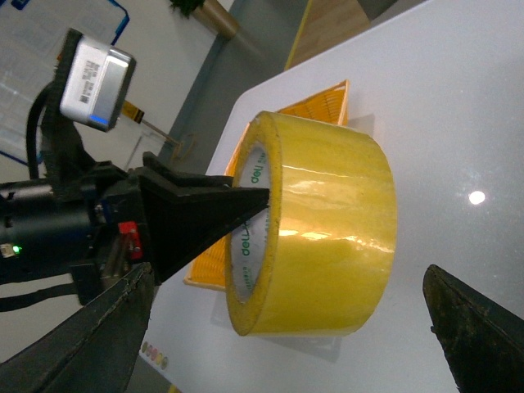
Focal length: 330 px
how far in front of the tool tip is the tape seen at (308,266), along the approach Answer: 1.0 cm or so.
